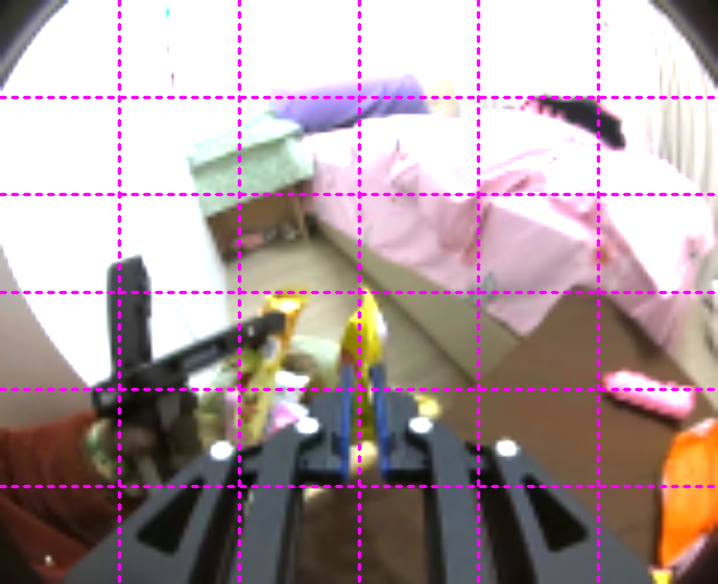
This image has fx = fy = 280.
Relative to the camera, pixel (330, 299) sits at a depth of 122.6 cm.
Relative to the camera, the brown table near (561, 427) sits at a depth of 18.2 cm.
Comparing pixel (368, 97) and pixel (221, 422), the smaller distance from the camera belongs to pixel (221, 422).
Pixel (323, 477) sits 6.5 cm from the camera.
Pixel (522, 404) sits 20.9 cm from the camera.
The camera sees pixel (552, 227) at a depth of 36.2 cm.
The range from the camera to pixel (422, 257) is 76.4 cm.
